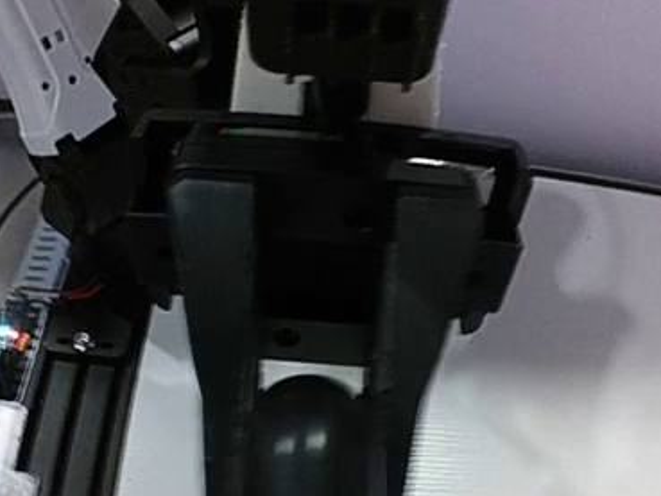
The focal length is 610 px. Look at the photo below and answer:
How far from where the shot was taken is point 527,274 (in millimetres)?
537

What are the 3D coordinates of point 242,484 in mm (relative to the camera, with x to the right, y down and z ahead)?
(-14, 36, 89)

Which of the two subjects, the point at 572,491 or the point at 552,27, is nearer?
the point at 572,491

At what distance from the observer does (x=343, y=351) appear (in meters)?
0.168

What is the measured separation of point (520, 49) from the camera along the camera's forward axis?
58.0cm

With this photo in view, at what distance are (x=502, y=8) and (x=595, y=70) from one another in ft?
0.419

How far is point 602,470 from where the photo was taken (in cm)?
41.9

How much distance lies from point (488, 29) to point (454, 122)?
0.119 metres

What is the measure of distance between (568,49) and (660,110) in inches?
5.77

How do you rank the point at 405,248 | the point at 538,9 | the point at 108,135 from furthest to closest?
the point at 538,9 → the point at 108,135 → the point at 405,248

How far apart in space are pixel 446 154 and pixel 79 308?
396 mm

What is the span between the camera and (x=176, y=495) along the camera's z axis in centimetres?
38.5

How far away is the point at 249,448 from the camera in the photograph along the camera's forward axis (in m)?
0.092

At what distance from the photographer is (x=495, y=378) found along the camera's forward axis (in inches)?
18.30

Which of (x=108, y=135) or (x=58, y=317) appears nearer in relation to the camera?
(x=108, y=135)

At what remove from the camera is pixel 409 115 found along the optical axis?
0.153m

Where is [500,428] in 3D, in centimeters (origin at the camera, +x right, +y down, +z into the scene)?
(12.9, 13.5, 43.7)

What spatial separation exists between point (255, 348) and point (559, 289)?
0.469m

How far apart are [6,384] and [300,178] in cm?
39.7

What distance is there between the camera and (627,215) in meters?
0.606

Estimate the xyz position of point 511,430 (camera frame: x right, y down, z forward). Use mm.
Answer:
(138, 137, 436)

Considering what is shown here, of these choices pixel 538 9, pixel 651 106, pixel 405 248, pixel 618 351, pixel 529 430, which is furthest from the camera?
pixel 651 106

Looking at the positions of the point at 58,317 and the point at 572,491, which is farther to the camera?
the point at 58,317
